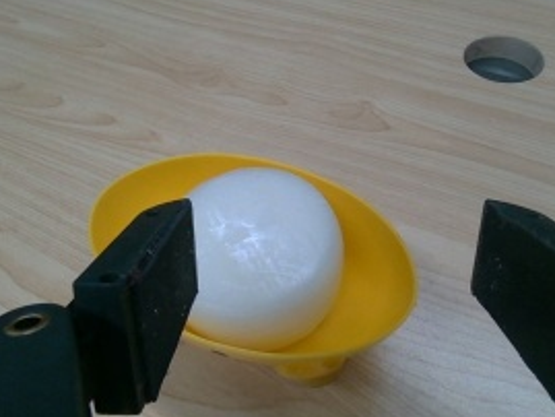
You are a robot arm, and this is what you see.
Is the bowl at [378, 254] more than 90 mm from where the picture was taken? Yes.
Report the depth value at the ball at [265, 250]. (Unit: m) Roughly 0.148 m from the viewpoint.
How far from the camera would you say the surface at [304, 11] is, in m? It's about 0.347 m away.
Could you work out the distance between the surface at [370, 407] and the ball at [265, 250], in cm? My estimate is 8.1 cm.
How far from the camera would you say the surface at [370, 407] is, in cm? Estimated at 17.5 cm.
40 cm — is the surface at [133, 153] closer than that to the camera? Yes.
